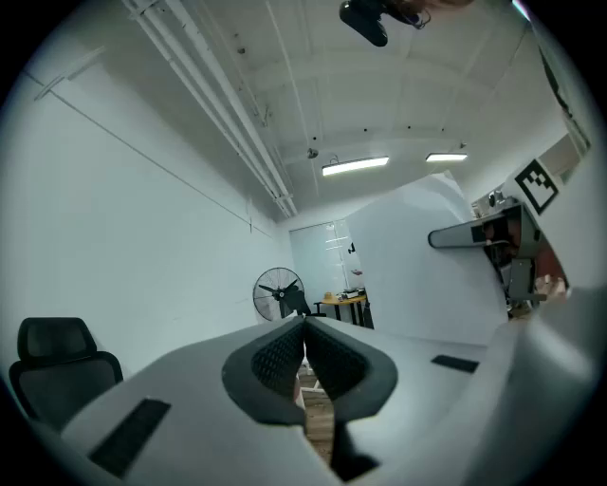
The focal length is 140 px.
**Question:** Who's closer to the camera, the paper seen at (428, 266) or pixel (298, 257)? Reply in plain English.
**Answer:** The paper seen at (428, 266) is closer.

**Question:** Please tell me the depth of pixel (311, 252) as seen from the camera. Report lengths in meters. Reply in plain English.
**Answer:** 3.31 m, roughly.

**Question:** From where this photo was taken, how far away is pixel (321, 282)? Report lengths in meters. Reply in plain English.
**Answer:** Close to 3.15 m.

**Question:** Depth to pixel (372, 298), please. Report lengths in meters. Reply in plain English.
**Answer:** Pixel (372, 298) sits about 0.21 m away.

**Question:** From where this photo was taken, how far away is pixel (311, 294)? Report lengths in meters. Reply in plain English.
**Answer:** Looks like 3.16 m.

